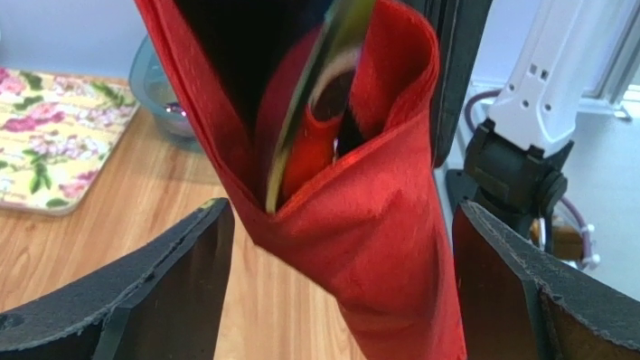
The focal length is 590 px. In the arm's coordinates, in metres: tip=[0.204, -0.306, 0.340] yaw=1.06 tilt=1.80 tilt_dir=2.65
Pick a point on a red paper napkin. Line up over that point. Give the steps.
Red paper napkin: pixel (354, 231)
Going straight down, the gripper lands at: (341, 219)
Gap right in the picture ≈ 0.001 m
Gap up in the picture ≈ -0.032 m
Picture right, in the arm's axes = (cos(yaw), sin(yaw)) = (cos(1.06), sin(1.06)) = (0.489, 0.872)
Picture up, in the arm's axes = (-sin(yaw), cos(yaw)) = (-0.872, 0.489)
Move = gap right × picture right + gap up × picture up = 0.001 × (0.489, 0.872) + (-0.032) × (-0.872, 0.489) = (0.028, -0.015) m
Goal = tip + move = (0.204, -0.306) + (0.028, -0.015) = (0.232, -0.321) m
Distance to move = √(0.028² + (-0.015)²) = 0.032 m
Lined up already (within 0.02 m)? 0.032 ≥ 0.02, so no
